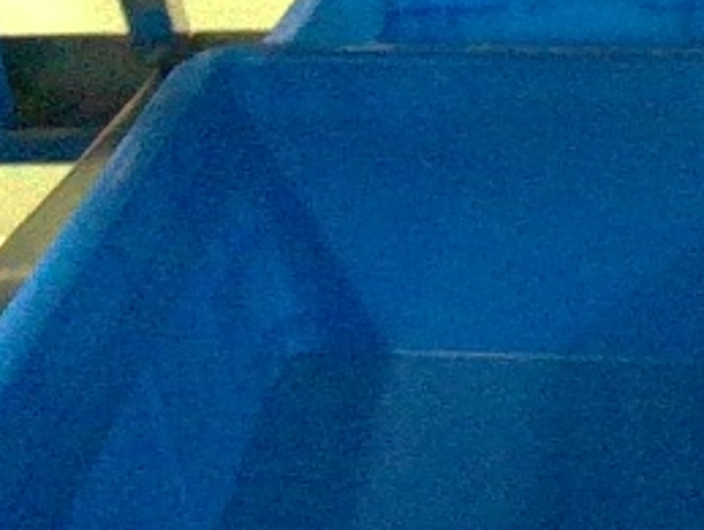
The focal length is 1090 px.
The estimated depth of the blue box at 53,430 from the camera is thirty-three centimetres.
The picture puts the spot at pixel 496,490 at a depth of forty-eight centimetres.
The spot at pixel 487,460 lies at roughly forty-nine centimetres from the camera.
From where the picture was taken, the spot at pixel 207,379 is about forty-six centimetres away.
